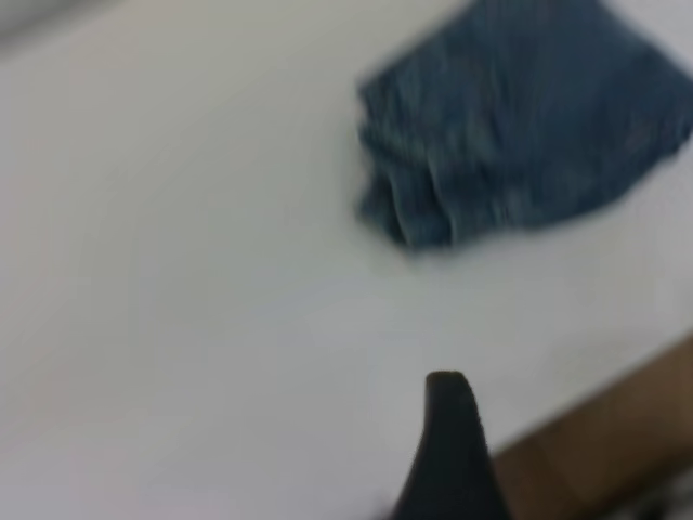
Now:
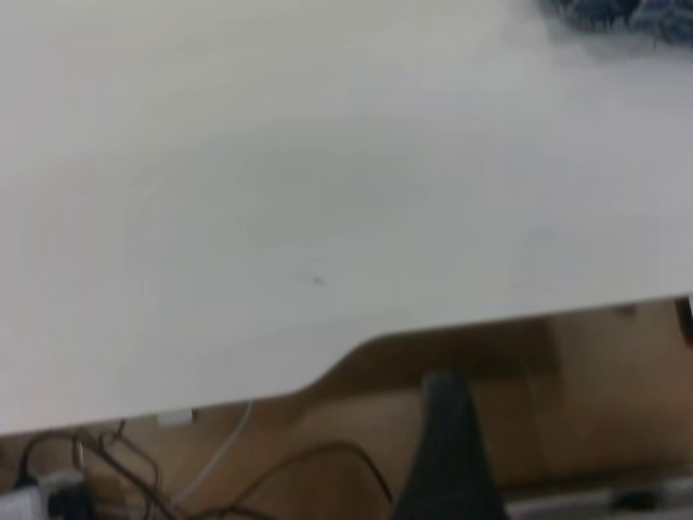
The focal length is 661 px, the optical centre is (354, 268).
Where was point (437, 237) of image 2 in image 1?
[358, 486]
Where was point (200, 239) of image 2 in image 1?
out of view
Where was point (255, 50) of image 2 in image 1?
[173, 393]
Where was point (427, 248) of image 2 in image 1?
[353, 499]
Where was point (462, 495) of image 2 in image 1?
on the gripper
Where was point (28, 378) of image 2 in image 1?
out of view
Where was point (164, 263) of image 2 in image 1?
out of view
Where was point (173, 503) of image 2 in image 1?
out of view
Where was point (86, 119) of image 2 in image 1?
[64, 504]
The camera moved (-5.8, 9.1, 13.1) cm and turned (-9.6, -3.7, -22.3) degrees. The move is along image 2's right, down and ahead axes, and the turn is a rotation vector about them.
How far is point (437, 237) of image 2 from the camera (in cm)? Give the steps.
Match in image 1: (358, 486)
Lens distortion: small
With the camera's turn undone = (358, 486) rotated by (9.6, 3.7, 22.3) degrees = (340, 365)
Disparity in y = 365 − 237 = 128 px
Pixels from centre = 365 − 268 = 97 px
Depth = (focal length × move down − pixels from centre × move ahead) ÷ disparity = (661 × 9.1 − 97 × 13.1) ÷ 128 = (6015.1 − 1270.7) ÷ 128 = 4744.4 ÷ 128 = 37.1 cm
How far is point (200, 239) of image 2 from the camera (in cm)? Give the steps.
Match in image 1: out of view, so can't triangulate
Estimated depth ≈ 36.6 cm
